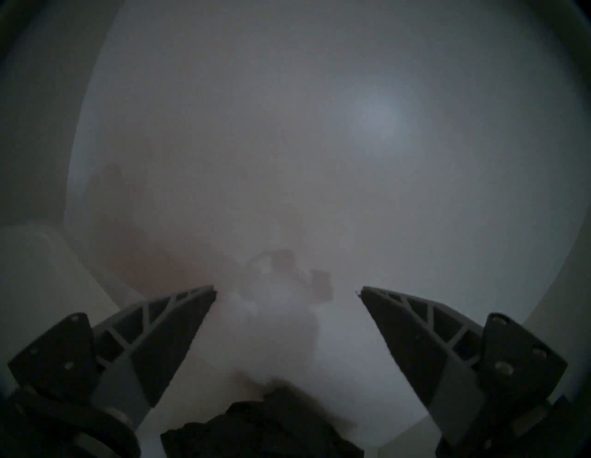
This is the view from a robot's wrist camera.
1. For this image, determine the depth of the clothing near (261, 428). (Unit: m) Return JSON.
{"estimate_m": 0.330}
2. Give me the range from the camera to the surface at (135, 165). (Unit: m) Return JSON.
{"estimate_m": 0.388}
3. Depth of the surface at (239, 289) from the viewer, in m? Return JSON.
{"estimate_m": 0.398}
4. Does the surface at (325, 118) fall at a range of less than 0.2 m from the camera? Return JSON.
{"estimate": false}
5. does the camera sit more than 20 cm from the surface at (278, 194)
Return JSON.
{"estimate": true}
